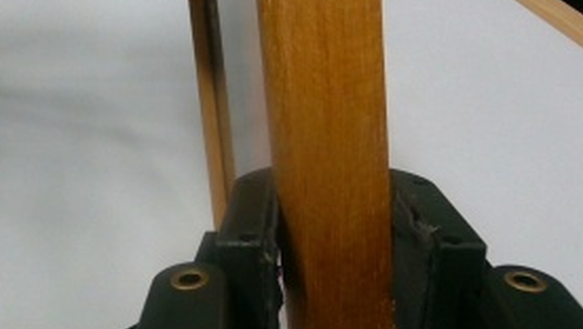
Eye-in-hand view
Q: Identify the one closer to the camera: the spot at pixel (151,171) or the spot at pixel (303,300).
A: the spot at pixel (303,300)
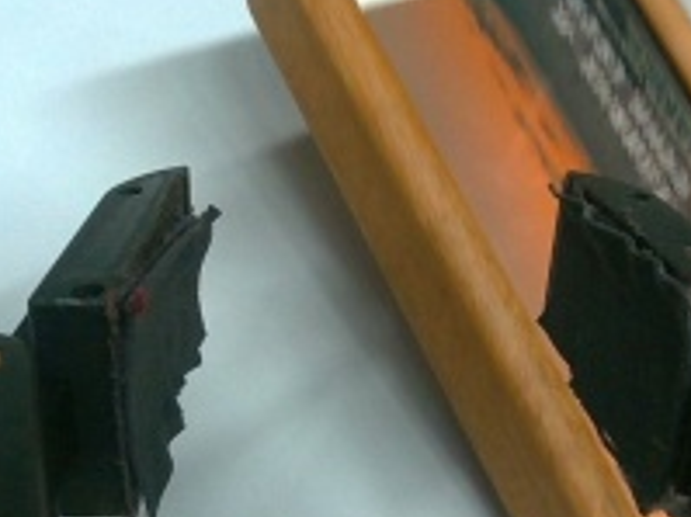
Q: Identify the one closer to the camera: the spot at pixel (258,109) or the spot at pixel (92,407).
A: the spot at pixel (92,407)
